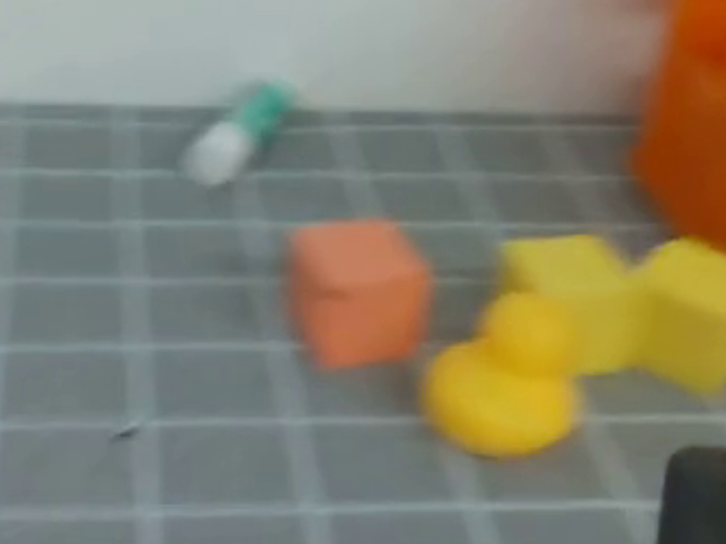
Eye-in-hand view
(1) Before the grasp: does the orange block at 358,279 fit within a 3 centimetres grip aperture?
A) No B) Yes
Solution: A
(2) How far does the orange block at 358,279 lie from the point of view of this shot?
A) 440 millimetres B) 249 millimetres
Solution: A
